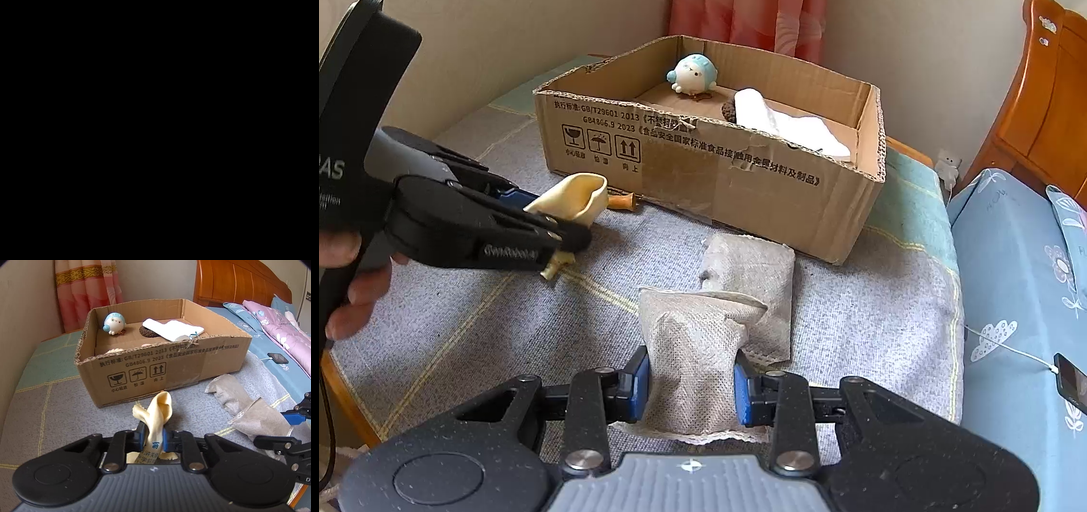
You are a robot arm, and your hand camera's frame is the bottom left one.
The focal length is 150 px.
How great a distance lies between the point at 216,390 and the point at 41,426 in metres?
0.258

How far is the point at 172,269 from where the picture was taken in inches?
32.41

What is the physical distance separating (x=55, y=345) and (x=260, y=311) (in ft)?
3.740

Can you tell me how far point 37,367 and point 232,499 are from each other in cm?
36.8

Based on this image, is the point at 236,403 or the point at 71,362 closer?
the point at 236,403

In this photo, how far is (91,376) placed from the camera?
0.470ft

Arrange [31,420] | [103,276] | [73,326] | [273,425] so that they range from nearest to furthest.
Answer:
[273,425] → [31,420] → [103,276] → [73,326]

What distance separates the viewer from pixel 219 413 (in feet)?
0.602

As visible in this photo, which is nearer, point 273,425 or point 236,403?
point 273,425

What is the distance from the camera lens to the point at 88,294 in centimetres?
51.6

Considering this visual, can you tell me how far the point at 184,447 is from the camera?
0.082 m

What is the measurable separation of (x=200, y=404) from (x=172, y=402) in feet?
0.130

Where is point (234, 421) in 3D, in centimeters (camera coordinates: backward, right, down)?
(-14.8, 9.5, 3.7)

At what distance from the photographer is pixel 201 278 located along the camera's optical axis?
0.775 meters

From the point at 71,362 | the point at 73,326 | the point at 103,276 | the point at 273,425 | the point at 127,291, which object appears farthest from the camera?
the point at 127,291

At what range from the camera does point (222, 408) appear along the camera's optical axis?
0.189 m

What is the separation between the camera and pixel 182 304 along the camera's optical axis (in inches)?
13.77

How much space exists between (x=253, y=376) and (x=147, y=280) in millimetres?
1042

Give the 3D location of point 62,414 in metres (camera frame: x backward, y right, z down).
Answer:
(-0.174, -0.129, 0.035)

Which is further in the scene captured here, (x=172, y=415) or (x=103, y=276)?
(x=103, y=276)

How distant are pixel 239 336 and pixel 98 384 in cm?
19.8

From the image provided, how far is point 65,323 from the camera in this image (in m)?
0.557

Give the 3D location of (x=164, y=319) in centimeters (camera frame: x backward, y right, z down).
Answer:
(-37.1, 3.1, -19.8)
